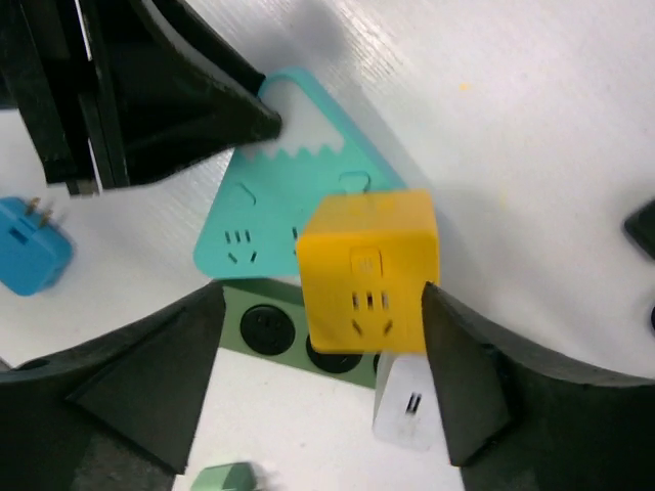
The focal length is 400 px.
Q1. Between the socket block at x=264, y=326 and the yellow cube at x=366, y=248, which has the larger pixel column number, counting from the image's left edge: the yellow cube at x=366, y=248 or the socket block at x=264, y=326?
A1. the yellow cube

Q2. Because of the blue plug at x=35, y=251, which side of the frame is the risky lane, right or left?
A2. left

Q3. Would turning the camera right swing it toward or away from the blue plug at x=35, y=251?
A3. away from

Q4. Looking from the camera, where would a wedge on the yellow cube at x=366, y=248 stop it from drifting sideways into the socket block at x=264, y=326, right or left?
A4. left

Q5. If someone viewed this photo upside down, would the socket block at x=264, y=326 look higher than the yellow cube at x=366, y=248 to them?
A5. yes

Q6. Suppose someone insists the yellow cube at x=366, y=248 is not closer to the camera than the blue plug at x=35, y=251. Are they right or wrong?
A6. wrong

